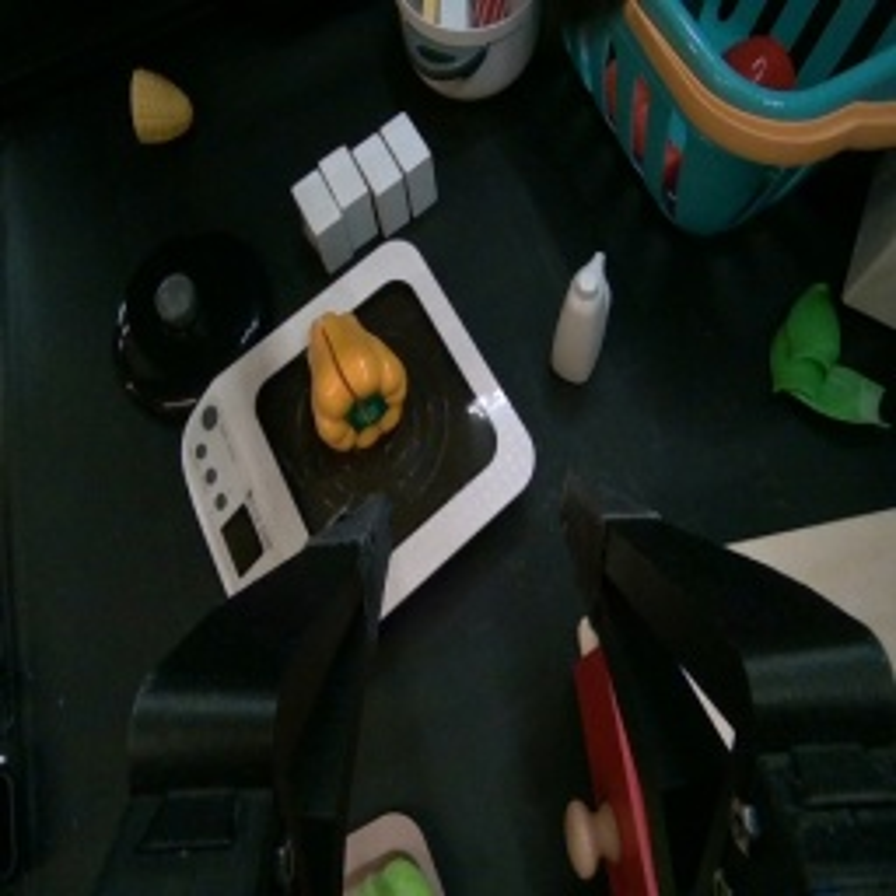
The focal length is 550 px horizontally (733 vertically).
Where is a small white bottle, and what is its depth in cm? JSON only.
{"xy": [586, 316], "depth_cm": 31.1}
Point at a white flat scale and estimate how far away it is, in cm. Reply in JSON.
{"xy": [439, 453], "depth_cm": 31.9}
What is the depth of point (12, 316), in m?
0.404
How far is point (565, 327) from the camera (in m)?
0.325
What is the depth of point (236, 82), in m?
0.450
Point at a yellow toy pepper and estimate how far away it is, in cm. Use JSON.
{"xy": [348, 379], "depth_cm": 28.7}
